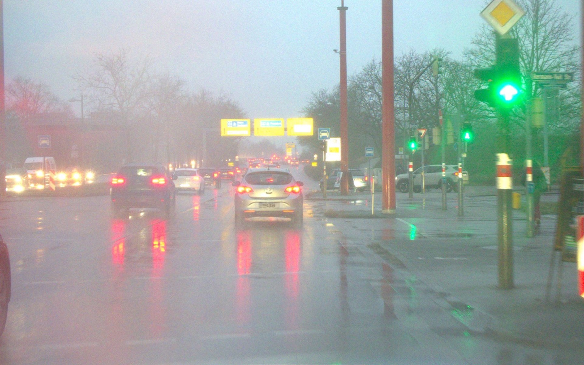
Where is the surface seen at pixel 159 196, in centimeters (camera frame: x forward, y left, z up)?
(3198, 400, -53)

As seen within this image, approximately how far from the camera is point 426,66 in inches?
516

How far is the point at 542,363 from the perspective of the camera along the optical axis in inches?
370

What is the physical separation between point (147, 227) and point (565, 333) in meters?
23.5

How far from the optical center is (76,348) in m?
8.71

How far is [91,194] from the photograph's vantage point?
169 feet

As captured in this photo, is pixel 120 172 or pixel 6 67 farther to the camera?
pixel 6 67

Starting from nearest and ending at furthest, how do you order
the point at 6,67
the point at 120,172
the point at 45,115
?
the point at 120,172, the point at 45,115, the point at 6,67

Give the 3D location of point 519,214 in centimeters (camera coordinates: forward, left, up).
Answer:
(949, -209, -32)

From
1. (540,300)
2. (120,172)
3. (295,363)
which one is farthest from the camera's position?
(120,172)

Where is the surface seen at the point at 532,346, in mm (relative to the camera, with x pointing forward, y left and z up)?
(9426, -2195, -1508)

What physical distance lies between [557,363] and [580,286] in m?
0.72

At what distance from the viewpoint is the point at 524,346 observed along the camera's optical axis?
9418mm

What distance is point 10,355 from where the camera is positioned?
8.39 m

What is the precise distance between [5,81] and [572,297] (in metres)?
38.6

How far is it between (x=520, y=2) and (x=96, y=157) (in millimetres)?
40912

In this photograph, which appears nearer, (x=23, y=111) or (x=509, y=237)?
(x=509, y=237)

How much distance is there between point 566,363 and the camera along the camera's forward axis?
934 cm

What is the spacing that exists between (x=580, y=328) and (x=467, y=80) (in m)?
2.80

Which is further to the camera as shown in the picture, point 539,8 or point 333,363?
point 539,8

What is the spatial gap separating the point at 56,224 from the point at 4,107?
5.47m

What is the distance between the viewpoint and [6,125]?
4480cm

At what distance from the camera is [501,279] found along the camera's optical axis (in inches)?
376
